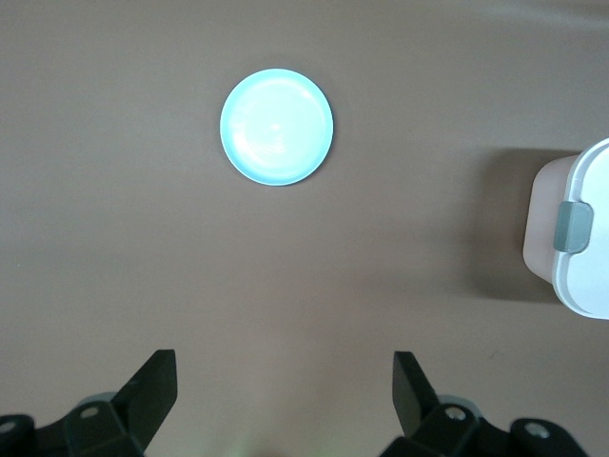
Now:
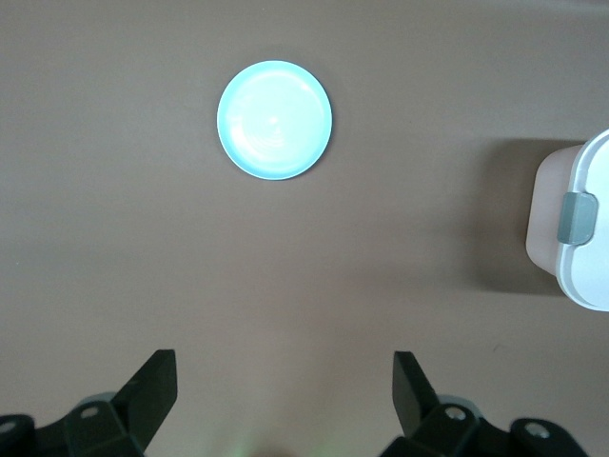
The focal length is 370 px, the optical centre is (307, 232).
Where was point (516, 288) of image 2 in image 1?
[513, 295]
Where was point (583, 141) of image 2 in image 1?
[579, 151]
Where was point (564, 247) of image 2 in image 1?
[560, 254]
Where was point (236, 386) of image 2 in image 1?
[235, 389]
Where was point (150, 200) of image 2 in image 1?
[153, 204]
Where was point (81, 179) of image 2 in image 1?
[85, 182]
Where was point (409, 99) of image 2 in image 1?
[409, 108]
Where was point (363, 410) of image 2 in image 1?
[361, 415]
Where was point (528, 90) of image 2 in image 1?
[526, 101]
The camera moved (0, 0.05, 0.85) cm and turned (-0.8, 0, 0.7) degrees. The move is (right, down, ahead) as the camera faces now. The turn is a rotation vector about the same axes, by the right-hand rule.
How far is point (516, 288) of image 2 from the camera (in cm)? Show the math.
Match in image 1: (513, 295)
Lens distortion: small
Corrected for the turn = (513, 295) rotated by (0.8, 0, -0.7) degrees = (513, 287)
Shift in x = 513 - 516 = -3 px, too small to triangulate
Estimated depth: about 63.1 cm
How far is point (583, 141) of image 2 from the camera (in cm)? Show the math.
Match in image 1: (579, 151)
Lens distortion: small
Corrected for the turn = (579, 151) rotated by (0.8, 0, -0.7) degrees = (579, 142)
Shift in x = 579 - 583 = -4 px, too small to triangulate
Estimated depth: about 58.6 cm
